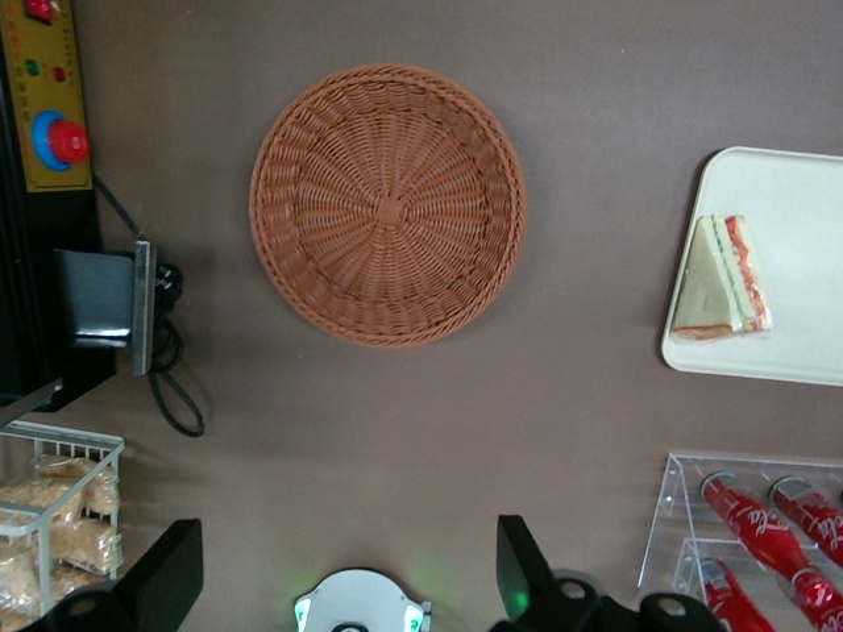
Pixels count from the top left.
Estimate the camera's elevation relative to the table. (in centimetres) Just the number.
60.4

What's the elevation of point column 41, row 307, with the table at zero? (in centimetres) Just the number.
10.8

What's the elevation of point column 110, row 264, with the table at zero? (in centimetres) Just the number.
6.5

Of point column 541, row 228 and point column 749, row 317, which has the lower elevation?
point column 541, row 228

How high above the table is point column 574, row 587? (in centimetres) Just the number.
51.3

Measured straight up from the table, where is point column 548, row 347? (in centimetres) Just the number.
0.0

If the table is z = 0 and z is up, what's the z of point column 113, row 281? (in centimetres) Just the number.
6.4

